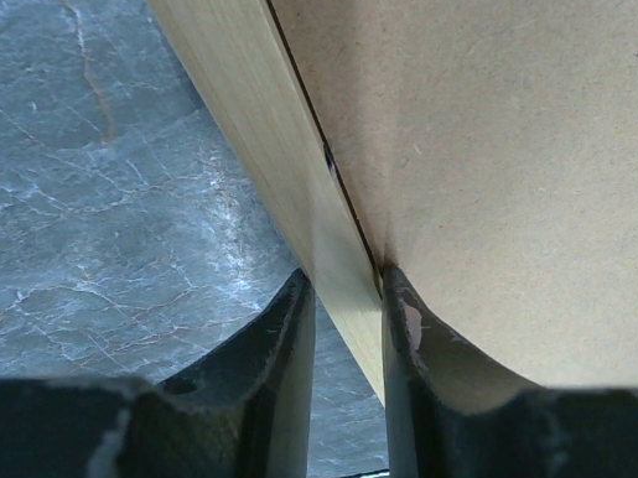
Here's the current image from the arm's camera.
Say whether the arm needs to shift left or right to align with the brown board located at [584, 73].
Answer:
Right.
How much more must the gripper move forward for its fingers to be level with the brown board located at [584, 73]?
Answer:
About 12 mm.
